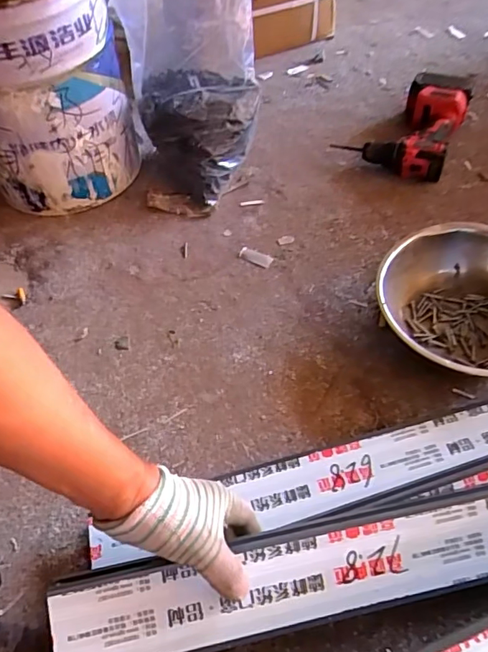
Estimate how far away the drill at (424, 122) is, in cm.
91.5
